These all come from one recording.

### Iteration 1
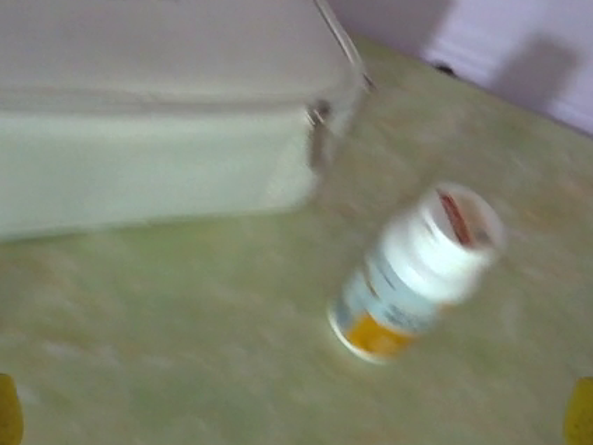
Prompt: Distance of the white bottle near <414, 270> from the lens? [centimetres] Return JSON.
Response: {"estimate_cm": 25.4}

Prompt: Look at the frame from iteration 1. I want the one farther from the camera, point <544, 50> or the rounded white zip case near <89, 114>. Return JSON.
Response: {"estimate": "point <544, 50>"}

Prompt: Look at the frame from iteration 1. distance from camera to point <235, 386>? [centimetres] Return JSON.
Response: {"estimate_cm": 28.1}


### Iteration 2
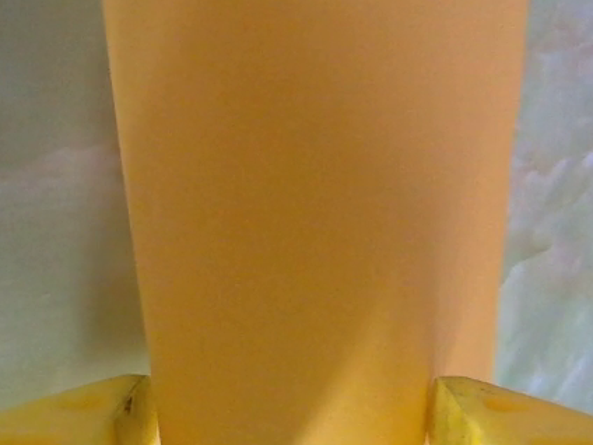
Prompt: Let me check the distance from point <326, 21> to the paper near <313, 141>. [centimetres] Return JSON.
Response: {"estimate_cm": 2.0}

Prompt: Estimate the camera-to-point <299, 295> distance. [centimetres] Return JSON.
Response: {"estimate_cm": 10.0}

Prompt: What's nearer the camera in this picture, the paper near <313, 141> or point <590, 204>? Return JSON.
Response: {"estimate": "paper near <313, 141>"}


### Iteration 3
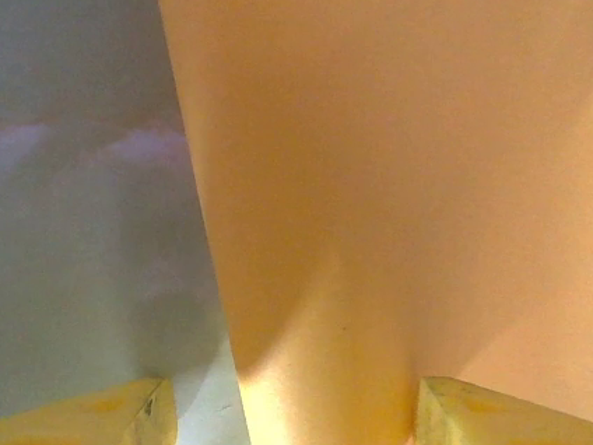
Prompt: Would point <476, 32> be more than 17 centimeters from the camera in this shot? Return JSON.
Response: {"estimate": false}


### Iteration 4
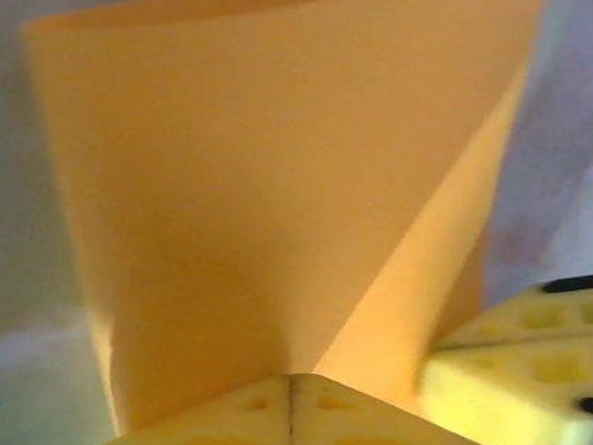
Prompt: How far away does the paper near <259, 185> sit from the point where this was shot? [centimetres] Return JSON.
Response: {"estimate_cm": 7.9}

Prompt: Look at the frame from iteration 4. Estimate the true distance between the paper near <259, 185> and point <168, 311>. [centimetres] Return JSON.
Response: {"estimate_cm": 2.2}

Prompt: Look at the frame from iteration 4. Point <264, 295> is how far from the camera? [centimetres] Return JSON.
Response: {"estimate_cm": 8.6}

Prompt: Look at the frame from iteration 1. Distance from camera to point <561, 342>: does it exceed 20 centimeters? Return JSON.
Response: {"estimate": true}

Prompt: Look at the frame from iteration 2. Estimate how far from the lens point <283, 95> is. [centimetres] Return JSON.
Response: {"estimate_cm": 9.1}

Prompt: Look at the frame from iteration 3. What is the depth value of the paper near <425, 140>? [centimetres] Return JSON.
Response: {"estimate_cm": 9.2}

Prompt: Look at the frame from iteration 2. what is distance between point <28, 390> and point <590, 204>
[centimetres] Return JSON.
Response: {"estimate_cm": 17.1}

